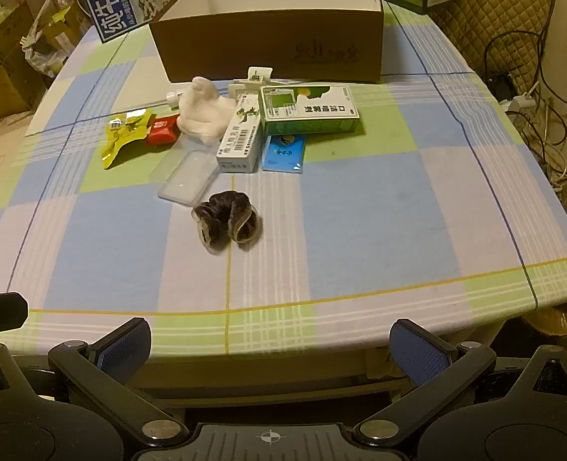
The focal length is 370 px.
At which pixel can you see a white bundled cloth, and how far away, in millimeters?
[202, 111], 465 millimeters

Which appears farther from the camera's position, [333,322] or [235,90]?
[235,90]

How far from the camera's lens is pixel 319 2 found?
2.069ft

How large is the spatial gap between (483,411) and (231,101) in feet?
1.625

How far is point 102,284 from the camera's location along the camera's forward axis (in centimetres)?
36.3

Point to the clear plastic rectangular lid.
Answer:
(185, 178)

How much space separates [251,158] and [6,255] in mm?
359

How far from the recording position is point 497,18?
0.762 metres

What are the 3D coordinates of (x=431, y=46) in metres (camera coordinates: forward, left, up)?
(0.567, -0.265, 0.327)

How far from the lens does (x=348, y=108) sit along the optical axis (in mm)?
430

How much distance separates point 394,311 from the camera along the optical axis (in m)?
0.317

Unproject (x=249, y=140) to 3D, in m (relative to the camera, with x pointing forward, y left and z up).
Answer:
(0.427, 0.040, 0.105)

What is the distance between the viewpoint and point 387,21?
0.625 meters

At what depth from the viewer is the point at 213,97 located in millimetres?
482

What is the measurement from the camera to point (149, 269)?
369 millimetres

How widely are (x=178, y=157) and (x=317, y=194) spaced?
189 mm

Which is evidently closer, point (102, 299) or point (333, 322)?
point (333, 322)

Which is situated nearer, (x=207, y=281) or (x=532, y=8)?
(x=207, y=281)

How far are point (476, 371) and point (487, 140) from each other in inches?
17.47
